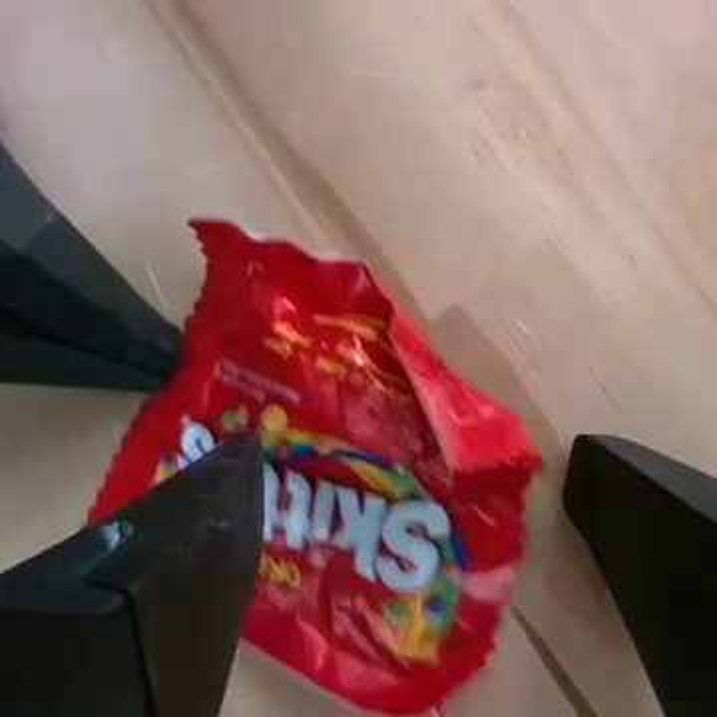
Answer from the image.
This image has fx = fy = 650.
Operator: tool tip to the red candy packet at pixel (403,457), in tool frame
(in centimeters) Answer in a sentence.
Robot: Shift 0.7 cm left, 0.7 cm up and 0.9 cm back.
